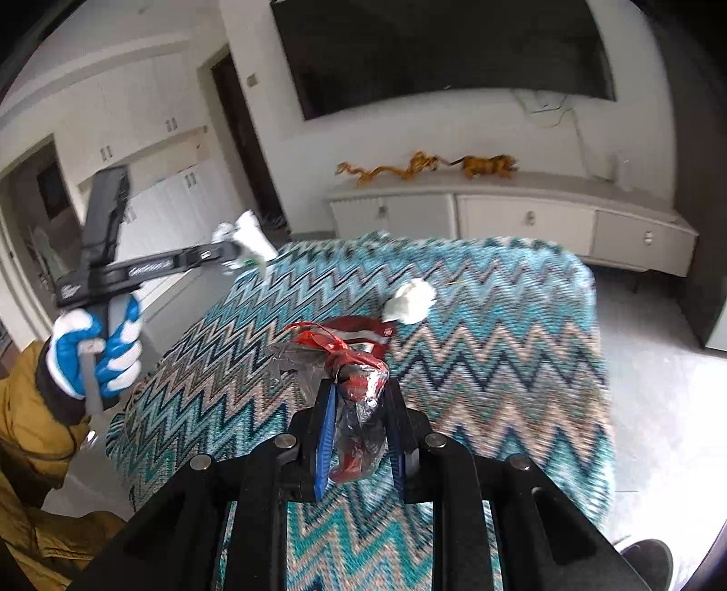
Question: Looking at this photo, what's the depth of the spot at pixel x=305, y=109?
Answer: ~117.9 cm

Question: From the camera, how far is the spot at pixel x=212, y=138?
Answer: ~213.3 cm

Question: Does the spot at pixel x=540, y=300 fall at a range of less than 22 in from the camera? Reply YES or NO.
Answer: YES

